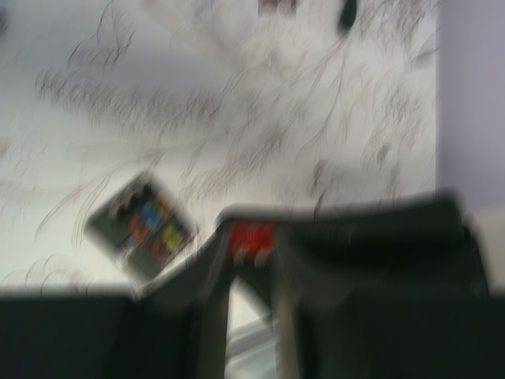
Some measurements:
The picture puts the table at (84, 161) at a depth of 29.4 centimeters.
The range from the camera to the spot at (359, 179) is 50.3 centimeters.
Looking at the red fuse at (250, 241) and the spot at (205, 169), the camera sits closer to the red fuse at (250, 241).
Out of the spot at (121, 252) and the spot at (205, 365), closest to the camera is the spot at (205, 365).
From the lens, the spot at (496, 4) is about 55.4 centimeters away.
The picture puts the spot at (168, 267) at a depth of 34.3 centimeters.
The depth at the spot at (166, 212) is 31.0 centimeters.
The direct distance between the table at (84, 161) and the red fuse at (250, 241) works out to 21.3 centimeters.
